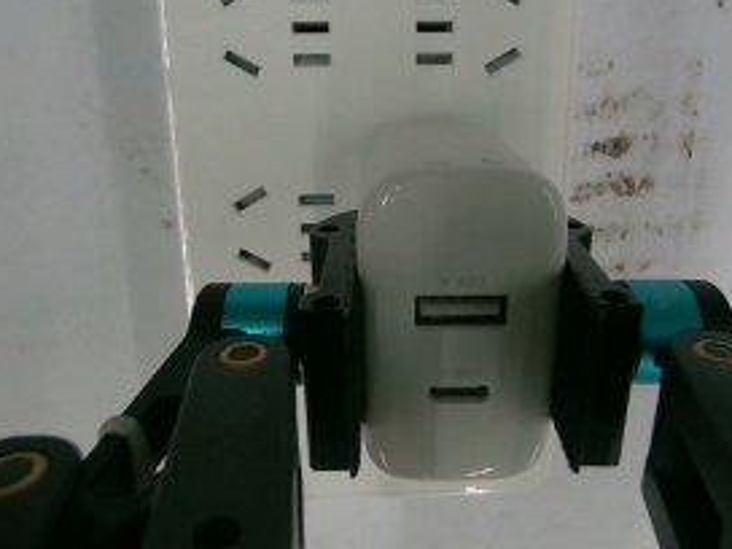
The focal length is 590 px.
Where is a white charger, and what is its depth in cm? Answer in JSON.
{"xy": [461, 219], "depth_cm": 8.4}
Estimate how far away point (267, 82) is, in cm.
11.6
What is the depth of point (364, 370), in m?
0.092
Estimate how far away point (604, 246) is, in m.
0.165
